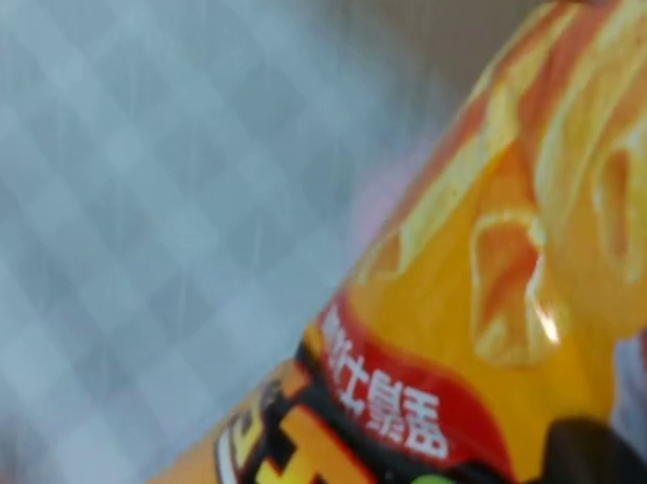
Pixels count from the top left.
Say the depth of the spot at pixel x=523, y=438.
11.6 centimeters.
How far away from the viewer does the spot at pixel x=414, y=123 sit?
39.0 centimeters.
Need depth of the spot at pixel x=58, y=26 from the camera.
42.0 centimeters.
Depth estimate for the spot at pixel x=118, y=151, please.
39.7 centimeters.
